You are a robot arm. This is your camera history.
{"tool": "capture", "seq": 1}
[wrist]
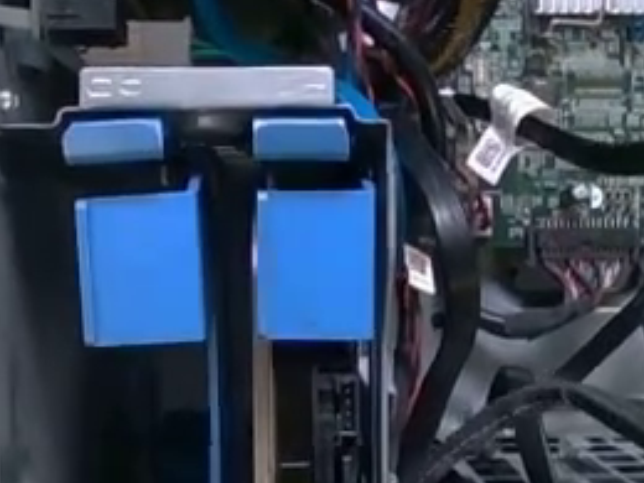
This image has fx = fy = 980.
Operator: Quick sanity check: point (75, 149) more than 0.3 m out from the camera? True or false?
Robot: false
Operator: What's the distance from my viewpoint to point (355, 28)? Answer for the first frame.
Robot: 0.227 m
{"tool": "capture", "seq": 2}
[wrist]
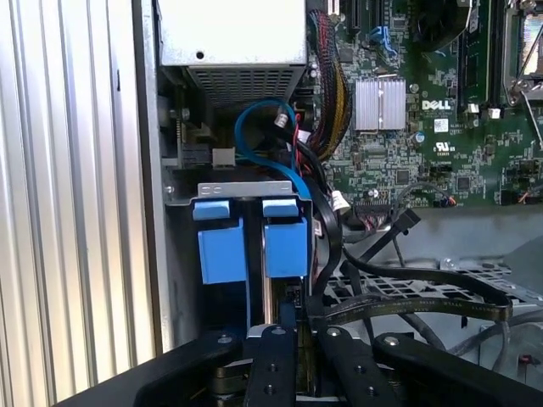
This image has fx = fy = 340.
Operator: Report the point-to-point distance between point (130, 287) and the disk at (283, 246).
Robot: 0.214 m
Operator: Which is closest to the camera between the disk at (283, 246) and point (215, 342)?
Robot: point (215, 342)
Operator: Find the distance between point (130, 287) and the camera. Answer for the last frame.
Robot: 0.314 m
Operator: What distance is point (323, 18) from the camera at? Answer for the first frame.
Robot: 0.238 m
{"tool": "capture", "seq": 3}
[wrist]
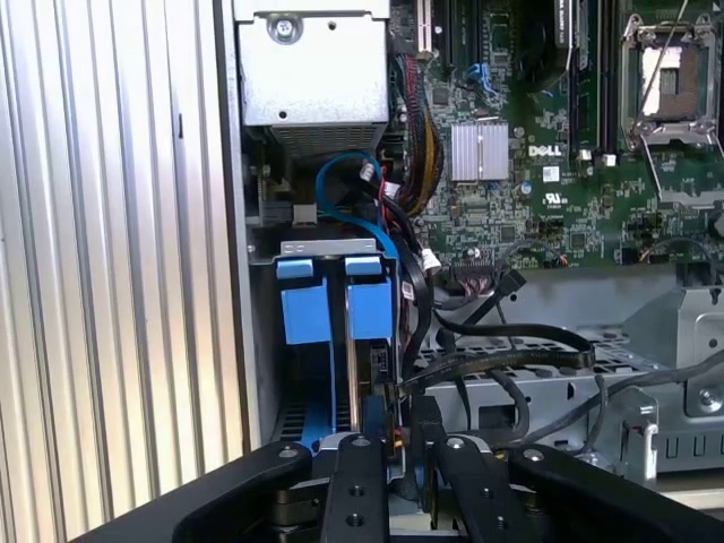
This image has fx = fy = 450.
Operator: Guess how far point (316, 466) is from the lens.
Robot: 0.113 m
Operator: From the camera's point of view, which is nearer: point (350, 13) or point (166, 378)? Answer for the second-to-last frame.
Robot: point (166, 378)
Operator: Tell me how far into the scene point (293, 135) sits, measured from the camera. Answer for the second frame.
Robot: 0.212 m
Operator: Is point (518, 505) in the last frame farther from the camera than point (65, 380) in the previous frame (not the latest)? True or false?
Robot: false
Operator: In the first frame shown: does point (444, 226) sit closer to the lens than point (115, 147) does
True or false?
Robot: false
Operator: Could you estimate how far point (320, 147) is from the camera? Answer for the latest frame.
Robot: 0.243 m
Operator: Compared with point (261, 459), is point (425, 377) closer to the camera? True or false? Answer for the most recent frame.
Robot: false
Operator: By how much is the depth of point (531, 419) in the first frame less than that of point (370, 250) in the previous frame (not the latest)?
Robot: 0.059 m
